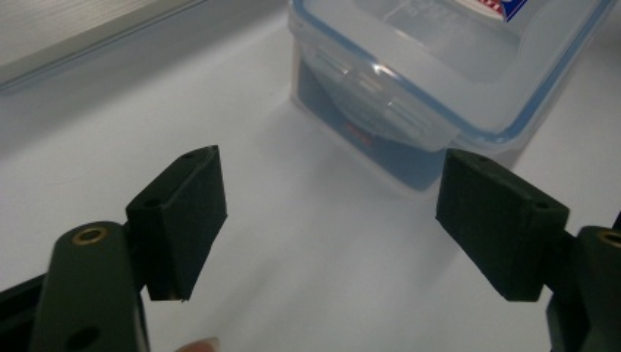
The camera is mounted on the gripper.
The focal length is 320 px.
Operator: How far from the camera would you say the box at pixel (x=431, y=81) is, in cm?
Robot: 23.3 cm.
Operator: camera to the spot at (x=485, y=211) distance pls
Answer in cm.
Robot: 8.6 cm.
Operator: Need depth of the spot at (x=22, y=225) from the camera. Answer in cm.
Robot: 15.1 cm.
